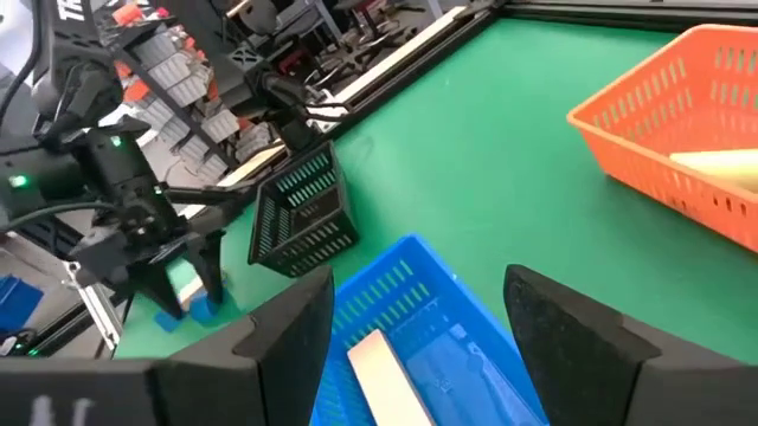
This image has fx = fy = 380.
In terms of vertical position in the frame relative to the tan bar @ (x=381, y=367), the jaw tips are further up.
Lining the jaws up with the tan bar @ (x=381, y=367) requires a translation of 0.010m left and 0.123m down.
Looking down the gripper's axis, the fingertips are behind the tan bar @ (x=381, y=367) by 0.099m.
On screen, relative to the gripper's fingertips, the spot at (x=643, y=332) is lower.
